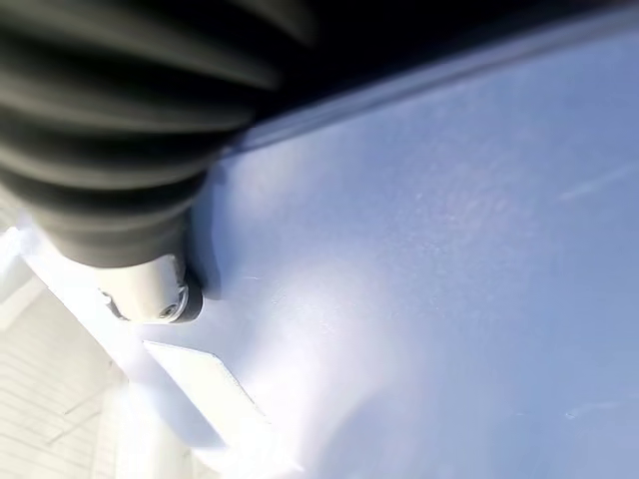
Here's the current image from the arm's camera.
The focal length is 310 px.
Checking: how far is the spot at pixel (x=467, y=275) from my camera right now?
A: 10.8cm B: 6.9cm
B
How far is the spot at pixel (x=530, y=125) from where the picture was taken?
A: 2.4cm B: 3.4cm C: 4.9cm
C
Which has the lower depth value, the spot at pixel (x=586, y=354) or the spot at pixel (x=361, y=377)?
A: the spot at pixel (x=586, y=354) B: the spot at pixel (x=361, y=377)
A
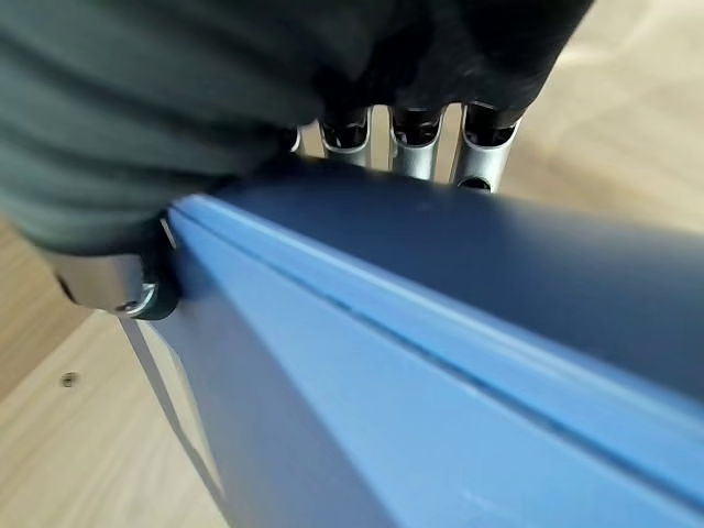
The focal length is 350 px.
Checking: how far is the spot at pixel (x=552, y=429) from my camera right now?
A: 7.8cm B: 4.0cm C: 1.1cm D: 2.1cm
B
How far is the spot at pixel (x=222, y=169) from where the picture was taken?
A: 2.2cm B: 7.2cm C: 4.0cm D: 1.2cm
B
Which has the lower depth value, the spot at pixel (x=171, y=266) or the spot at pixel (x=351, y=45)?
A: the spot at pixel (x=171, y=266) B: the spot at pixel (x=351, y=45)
B
